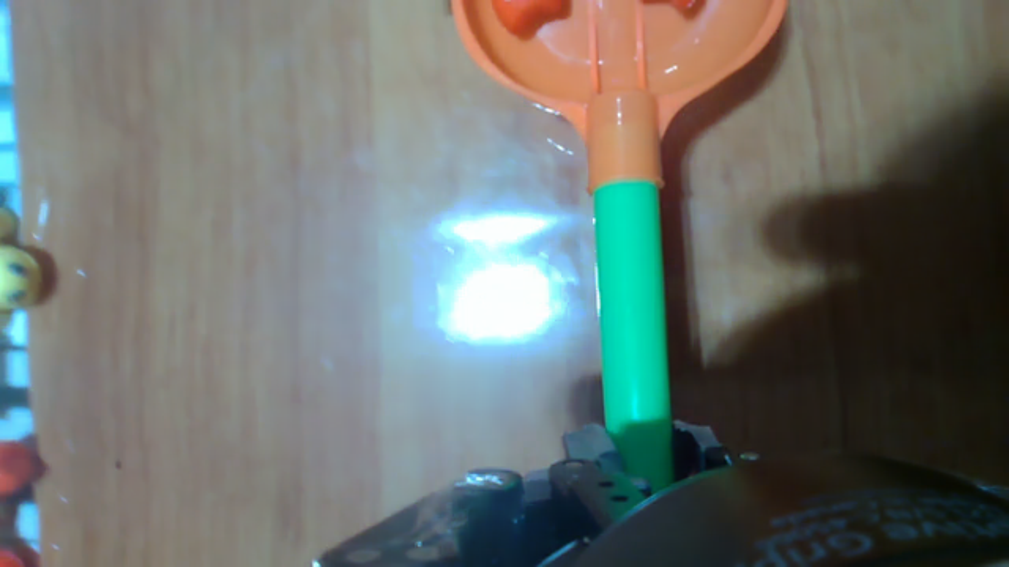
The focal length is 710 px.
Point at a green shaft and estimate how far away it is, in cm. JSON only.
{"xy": [628, 230], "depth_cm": 18.4}
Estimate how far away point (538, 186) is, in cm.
28.6
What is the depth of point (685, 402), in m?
0.281
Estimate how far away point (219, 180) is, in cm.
30.5
